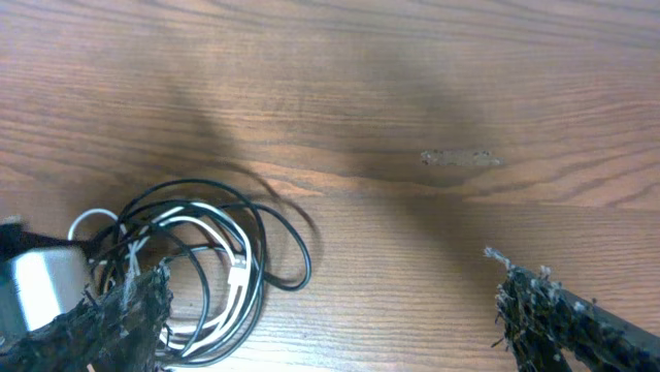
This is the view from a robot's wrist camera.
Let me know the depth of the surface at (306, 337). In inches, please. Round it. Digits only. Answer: 12
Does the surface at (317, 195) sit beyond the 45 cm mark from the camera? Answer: No.
